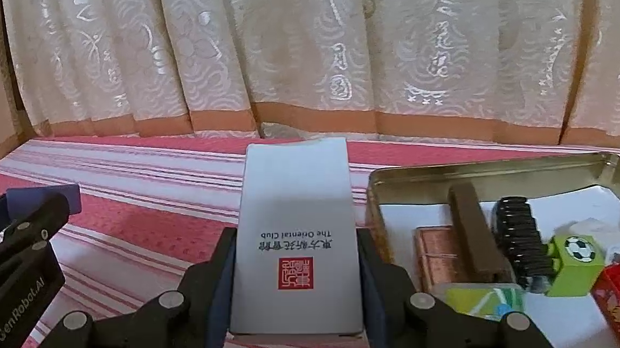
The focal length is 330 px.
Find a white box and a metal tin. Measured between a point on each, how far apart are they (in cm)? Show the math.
White box: pixel (297, 237), depth ≈ 10.6 cm
Metal tin: pixel (495, 168), depth ≈ 24.3 cm
Offset in the image plane ≈ 16.9 cm
Depth offset = 24.3 - 10.6 = 13.7 cm
Distance = √(offset in the image plane² + depth offset²) = √(16.9² + 13.7²) = 21.8 cm
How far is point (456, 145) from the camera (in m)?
0.373
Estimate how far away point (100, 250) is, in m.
0.240
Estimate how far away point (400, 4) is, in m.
0.324
